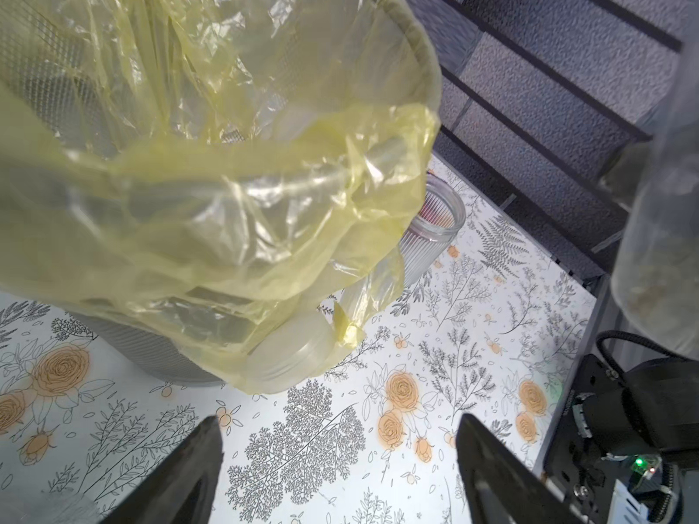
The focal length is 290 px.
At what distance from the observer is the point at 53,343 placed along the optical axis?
25.3 centimetres

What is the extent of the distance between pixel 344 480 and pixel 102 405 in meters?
0.222

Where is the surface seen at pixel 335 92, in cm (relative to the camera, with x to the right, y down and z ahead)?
(-1.0, -11.1, 20.5)

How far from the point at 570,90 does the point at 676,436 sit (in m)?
0.467

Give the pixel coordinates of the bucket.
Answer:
[156, 354]

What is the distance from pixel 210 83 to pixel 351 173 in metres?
0.193

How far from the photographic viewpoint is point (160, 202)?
56 mm

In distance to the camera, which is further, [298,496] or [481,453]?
[298,496]

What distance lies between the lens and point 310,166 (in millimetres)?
72

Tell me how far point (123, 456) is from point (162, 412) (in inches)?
1.45

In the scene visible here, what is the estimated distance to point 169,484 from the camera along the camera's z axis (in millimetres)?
65

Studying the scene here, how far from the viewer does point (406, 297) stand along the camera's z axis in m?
0.408

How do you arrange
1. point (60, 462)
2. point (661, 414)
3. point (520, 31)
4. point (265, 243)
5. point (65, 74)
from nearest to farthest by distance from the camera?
point (265, 243)
point (65, 74)
point (60, 462)
point (661, 414)
point (520, 31)

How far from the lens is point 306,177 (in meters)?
0.070

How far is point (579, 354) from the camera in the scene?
45.6 cm

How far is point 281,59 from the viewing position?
0.693 ft

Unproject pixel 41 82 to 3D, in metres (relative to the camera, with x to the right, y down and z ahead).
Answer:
(-0.178, -0.097, 0.161)

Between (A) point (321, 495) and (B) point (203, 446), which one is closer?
(B) point (203, 446)
